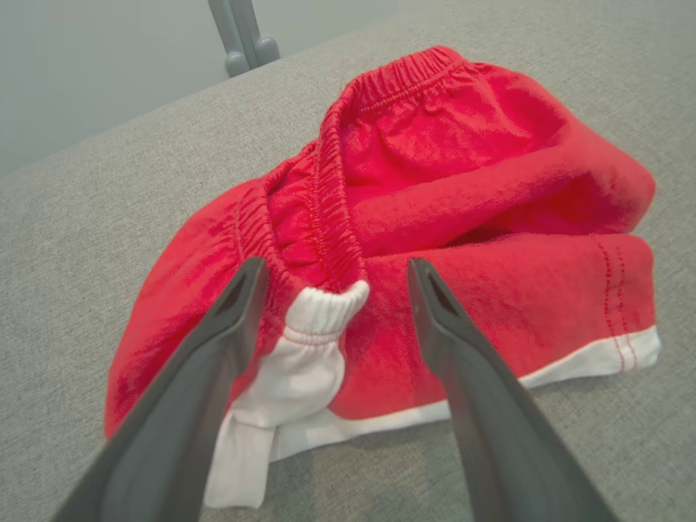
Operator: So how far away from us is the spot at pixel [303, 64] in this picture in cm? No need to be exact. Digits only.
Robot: 28
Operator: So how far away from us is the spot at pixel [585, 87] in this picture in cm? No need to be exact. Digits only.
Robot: 24
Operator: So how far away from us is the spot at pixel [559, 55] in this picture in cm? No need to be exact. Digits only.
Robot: 26
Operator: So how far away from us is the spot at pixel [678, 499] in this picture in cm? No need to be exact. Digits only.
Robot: 13
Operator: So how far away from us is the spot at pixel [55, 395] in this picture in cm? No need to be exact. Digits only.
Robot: 16
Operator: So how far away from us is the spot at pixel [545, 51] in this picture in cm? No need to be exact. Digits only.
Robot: 27
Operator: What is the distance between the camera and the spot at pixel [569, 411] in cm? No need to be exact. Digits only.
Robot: 15
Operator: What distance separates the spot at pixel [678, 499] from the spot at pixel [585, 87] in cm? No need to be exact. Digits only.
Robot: 24
